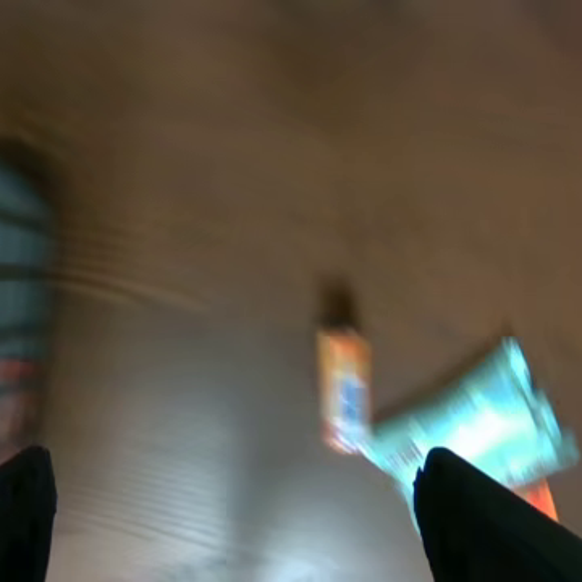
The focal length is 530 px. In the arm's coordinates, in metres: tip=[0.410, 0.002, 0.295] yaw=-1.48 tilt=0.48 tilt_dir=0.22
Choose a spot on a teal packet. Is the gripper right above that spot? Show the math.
Teal packet: pixel (477, 416)
Spot straight below the gripper: (254, 345)
Gap right in the picture ~ 0.165 m
Gap up in the picture ~ -0.049 m
Picture right, in the arm's axes = (cos(yaw), sin(yaw)) = (cos(-1.48), sin(-1.48)) = (0.091, -0.996)
Picture up, in the arm's axes = (-sin(yaw), cos(yaw)) = (0.996, 0.091)
Move = gap right * picture right + gap up * picture up = 0.165 * (0.091, -0.996) + (-0.049) * (0.996, 0.091) = (-0.034, -0.169) m
Target = tip + move = (0.410, 0.002) + (-0.034, -0.169) = (0.376, -0.167) m
Distance to move = sqrt((-0.034)**2 + (-0.169)**2) = 0.172 m
Lined up (within 0.02 m)? 0.172 >= 0.02, so no
